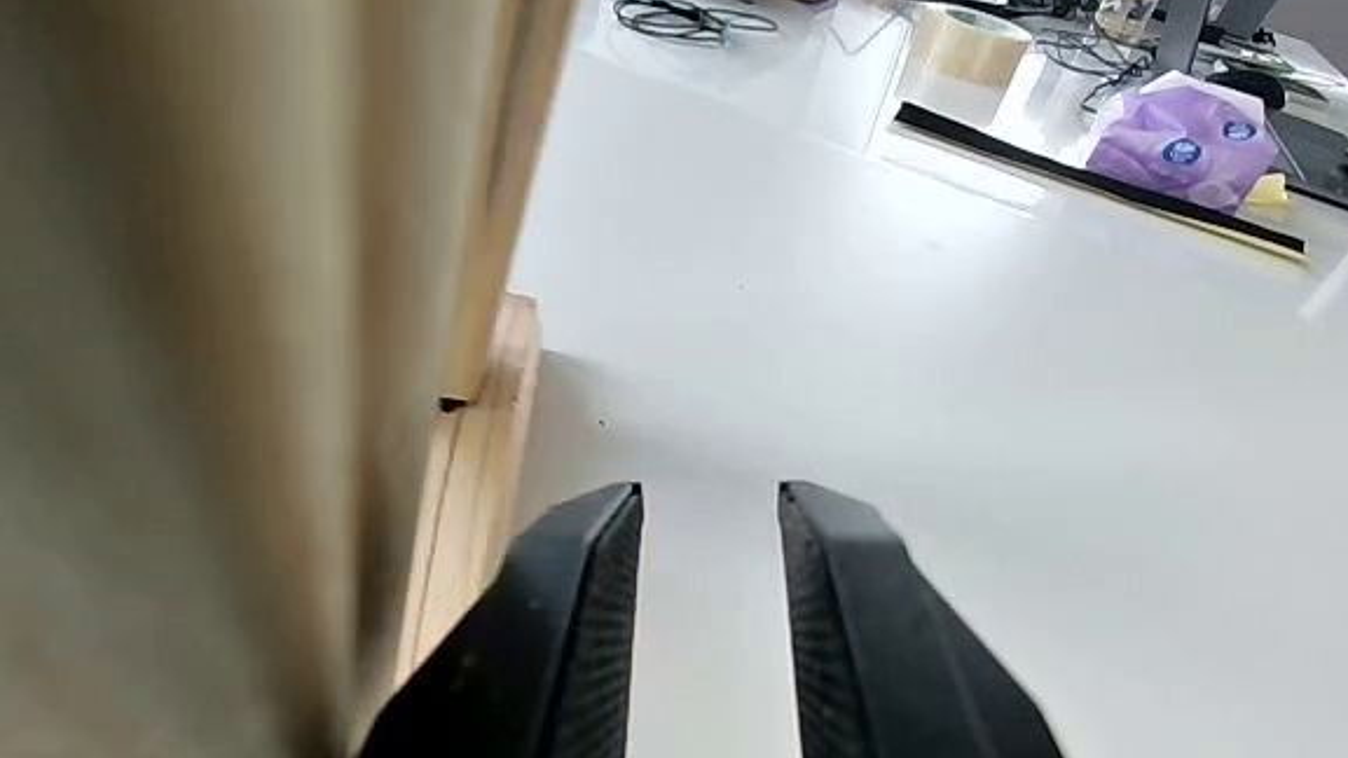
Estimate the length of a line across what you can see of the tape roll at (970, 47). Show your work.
True size ≈ 10.2 cm
Opposite edges: (919, 33), (1021, 59)
Apparent size = √((1021 − 919)² + (59 − 33)²) = 105 px
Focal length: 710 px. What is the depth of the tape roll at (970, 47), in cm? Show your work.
Distance = focal length × true size / apparent size = 710 × 10.2 / 105 = 69.0 cm
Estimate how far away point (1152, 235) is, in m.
0.461
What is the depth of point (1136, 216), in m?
0.480
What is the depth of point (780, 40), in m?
0.628
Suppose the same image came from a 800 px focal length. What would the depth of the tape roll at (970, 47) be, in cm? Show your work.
Distance = focal length × true size / apparent size = 800 × 10.2 / 105 = 77.7 cm
